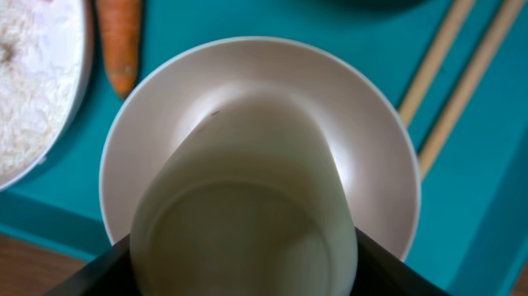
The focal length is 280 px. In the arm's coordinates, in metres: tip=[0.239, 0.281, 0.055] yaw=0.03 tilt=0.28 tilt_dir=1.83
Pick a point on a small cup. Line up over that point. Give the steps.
Small cup: at (244, 217)
Going straight down, the gripper lands at: (252, 184)
Offset right in the image ~ 0.002 m
Offset up in the image ~ 0.023 m, after correcting for the viewing angle (in raw pixels, the point is below the landing spot)
Image right, in the arm's axes = (cos(yaw), sin(yaw)) = (cos(0.03), sin(0.03)) = (1.000, 0.030)
Image up, in the arm's axes = (-sin(yaw), cos(yaw)) = (-0.030, 1.000)
Move = offset right * image right + offset up * image up = 0.002 * (1.000, 0.030) + 0.023 * (-0.030, 1.000) = (0.001, 0.023) m
Goal = tip + move = (0.239, 0.281) + (0.001, 0.023) = (0.240, 0.304) m
Length of the move = sqrt(0.001**2 + 0.023**2) = 0.023 m
Lined up before moving (within 0.02 m)? 0.023 >= 0.02, so no
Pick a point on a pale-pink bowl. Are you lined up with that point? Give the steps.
Pale-pink bowl: at (257, 60)
Going straight down, the gripper lands at: (252, 184)
Offset right in the image ~ 0.003 m
Offset up in the image ~ 0.062 m
Image right, in the arm's axes = (cos(yaw), sin(yaw)) = (cos(0.03), sin(0.03)) = (1.000, 0.030)
Image up, in the arm's axes = (-sin(yaw), cos(yaw)) = (-0.030, 1.000)
Move = offset right * image right + offset up * image up = 0.003 * (1.000, 0.030) + 0.062 * (-0.030, 1.000) = (0.001, 0.062) m
Goal = tip + move = (0.239, 0.281) + (0.001, 0.062) = (0.240, 0.343) m
Length of the move = sqrt(0.001**2 + 0.062**2) = 0.062 m
Lined up (within 0.02 m)? 0.062 >= 0.02, so no
